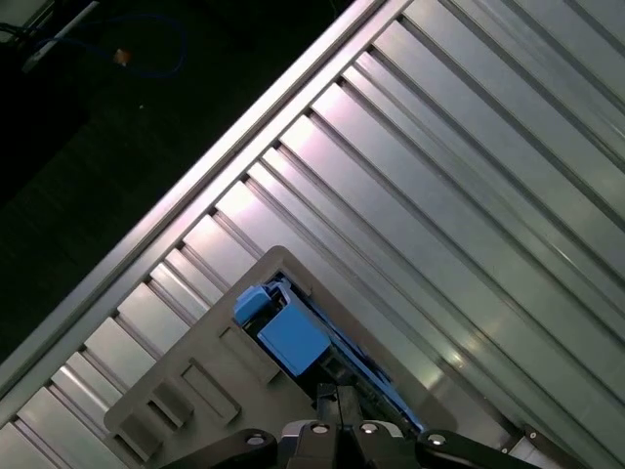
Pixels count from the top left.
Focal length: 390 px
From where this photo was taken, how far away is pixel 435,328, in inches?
13.0 in, roughly.
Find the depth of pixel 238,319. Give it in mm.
About 166 mm from the camera.
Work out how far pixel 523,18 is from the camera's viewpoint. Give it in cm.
34.4 cm or so.
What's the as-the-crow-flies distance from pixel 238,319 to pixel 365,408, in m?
0.069 m
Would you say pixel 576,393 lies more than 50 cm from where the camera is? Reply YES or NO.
NO
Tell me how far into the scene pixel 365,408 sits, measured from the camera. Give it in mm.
Somewhere near 170 mm.
